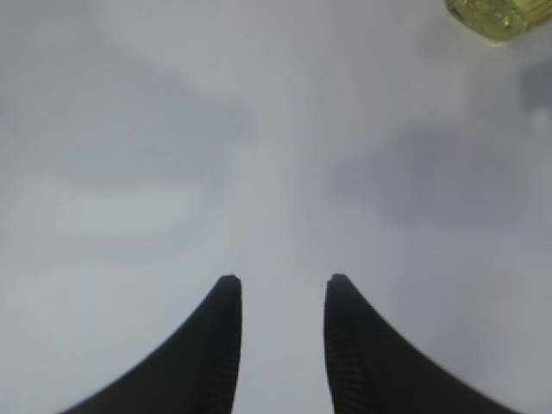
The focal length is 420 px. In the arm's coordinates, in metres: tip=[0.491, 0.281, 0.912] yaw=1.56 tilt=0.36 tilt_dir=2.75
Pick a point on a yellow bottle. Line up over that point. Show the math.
Yellow bottle: pixel (501, 21)
Where the gripper would land: (248, 234)
Gap right in the image ≈ 0.159 m
Gap up in the image ≈ 0.137 m
Image right, in the arm's axes = (cos(yaw), sin(yaw)) = (cos(1.56), sin(1.56)) = (0.011, 1.000)
Image up, in the arm's axes = (-sin(yaw), cos(yaw)) = (-1.000, 0.011)
Move = gap right × image right + gap up × image up = 0.159 × (0.011, 1.000) + 0.137 × (-1.000, 0.011) = (-0.135, 0.161) m
New position = tip + move = (0.491, 0.281) + (-0.135, 0.161) = (0.356, 0.442) m
Length of the move = √((-0.135)² + 0.161²) = 0.210 m
Already lined up (within 0.02 m)? 0.210 ≥ 0.02, so no
